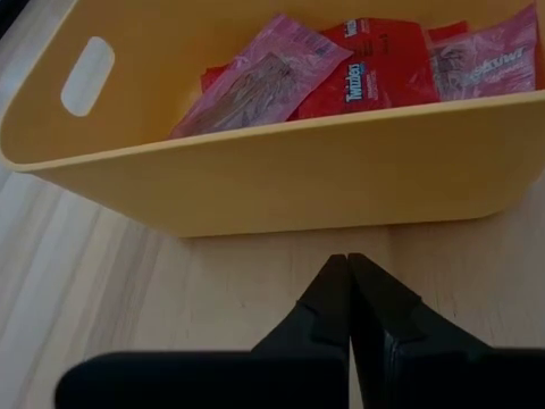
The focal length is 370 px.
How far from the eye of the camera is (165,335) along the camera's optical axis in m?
0.166

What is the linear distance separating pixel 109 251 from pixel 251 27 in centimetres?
14.6

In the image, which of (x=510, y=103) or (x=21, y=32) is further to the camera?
(x=21, y=32)

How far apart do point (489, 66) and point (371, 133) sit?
0.092 m

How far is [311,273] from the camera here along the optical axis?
156 mm

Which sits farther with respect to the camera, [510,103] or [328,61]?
[328,61]

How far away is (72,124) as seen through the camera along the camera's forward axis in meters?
0.167

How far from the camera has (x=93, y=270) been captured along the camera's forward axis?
7.89 inches

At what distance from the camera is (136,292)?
7.22 inches

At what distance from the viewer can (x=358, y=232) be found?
15.8 centimetres

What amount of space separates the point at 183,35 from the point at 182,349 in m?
0.168

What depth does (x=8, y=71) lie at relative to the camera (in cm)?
37.0

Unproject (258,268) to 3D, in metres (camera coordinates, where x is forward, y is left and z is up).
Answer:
(0.166, 0.006, -0.029)

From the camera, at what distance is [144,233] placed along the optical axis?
0.202 metres

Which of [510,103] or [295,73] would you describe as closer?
[510,103]

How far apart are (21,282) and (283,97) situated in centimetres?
17.6

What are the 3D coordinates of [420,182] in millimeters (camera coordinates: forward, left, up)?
(109, -45, 7)

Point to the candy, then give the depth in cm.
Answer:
(368,71), 16.3 cm
